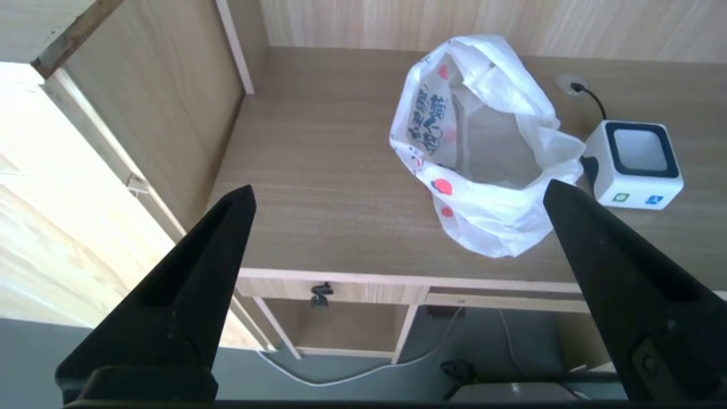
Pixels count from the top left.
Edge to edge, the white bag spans twenty-seven centimetres.
